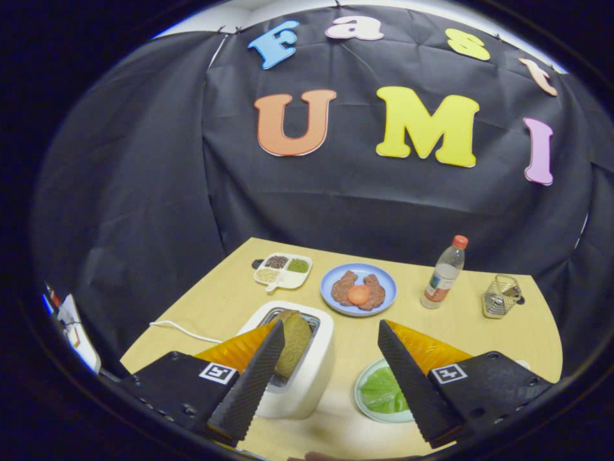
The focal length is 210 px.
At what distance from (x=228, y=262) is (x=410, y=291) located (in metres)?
0.574

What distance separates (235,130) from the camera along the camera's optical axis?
71.5 cm

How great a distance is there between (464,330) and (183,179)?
43.12 inches

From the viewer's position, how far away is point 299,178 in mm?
733

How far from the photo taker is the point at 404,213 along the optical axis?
2.172ft

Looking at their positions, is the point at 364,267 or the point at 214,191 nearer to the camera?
the point at 364,267

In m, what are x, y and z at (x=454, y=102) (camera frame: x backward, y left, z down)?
(-0.413, -0.466, -0.505)

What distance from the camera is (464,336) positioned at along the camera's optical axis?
307mm

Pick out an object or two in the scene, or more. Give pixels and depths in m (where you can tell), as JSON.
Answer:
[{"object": "bottle", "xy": [446, 272], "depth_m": 0.367}, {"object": "white cord", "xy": [182, 330]}, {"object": "desk", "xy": [227, 301], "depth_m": 0.481}, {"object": "white toaster", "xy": [304, 378], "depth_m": 0.164}, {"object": "small glass jar", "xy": [501, 295]}, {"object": "blue plate", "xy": [359, 289], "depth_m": 0.484}]

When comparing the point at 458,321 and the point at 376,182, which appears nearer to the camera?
the point at 458,321

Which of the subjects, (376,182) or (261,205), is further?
(261,205)

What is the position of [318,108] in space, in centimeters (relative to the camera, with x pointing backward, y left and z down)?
(-60.9, -2.4, -49.7)

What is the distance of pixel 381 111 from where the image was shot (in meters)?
0.546

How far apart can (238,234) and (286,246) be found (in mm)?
281

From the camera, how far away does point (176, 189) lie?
2.288 feet

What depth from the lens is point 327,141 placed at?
2.145ft

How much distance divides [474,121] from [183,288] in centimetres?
138.0

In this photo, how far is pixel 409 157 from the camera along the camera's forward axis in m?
0.584
